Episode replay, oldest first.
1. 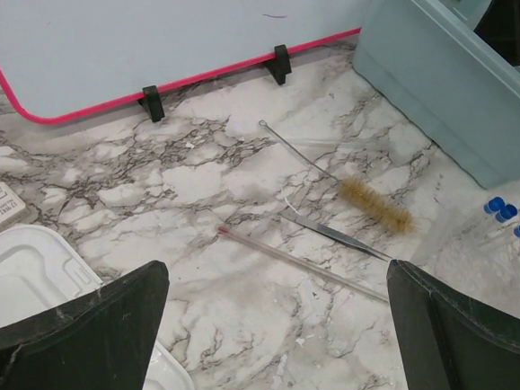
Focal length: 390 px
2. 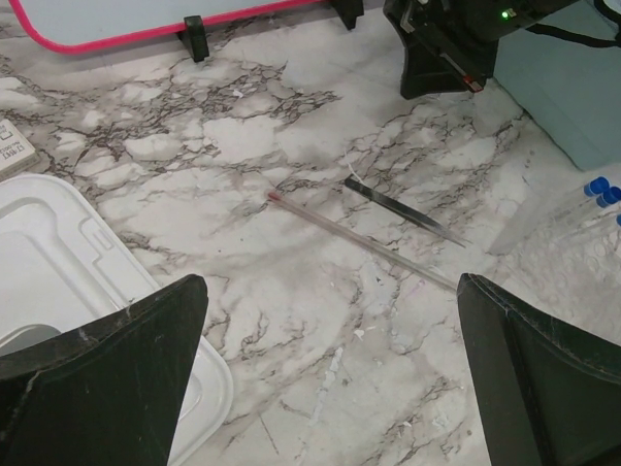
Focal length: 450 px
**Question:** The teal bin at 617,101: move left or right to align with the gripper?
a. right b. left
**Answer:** b

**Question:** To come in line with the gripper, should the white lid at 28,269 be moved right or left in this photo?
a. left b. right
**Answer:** b

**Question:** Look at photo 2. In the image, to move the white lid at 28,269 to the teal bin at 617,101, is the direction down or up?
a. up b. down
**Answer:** a

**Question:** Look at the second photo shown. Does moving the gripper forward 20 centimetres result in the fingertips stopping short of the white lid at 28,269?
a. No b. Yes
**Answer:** a

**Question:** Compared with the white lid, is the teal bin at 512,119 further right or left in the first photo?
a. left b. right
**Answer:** b

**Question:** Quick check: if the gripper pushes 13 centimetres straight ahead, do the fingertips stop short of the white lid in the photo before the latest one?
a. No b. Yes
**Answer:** a

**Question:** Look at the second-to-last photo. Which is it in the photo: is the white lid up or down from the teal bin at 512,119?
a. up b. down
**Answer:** b

